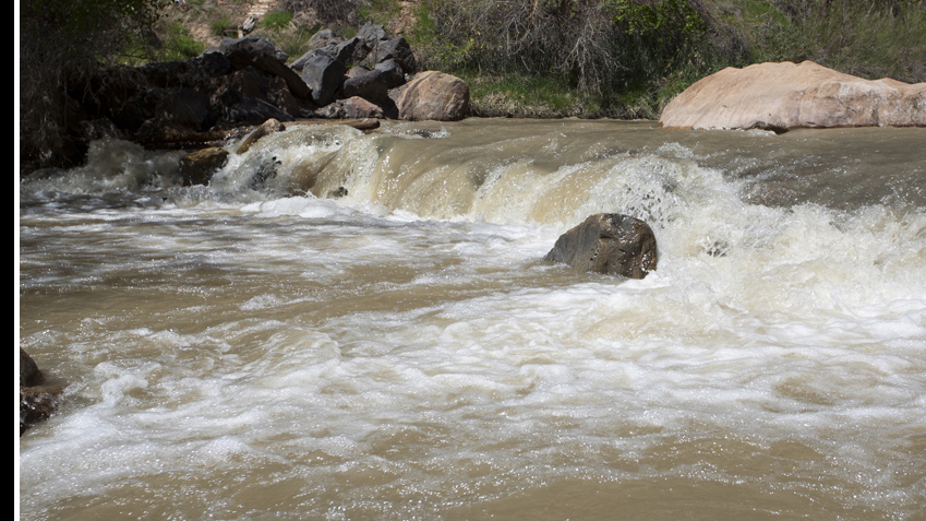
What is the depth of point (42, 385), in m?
3.07
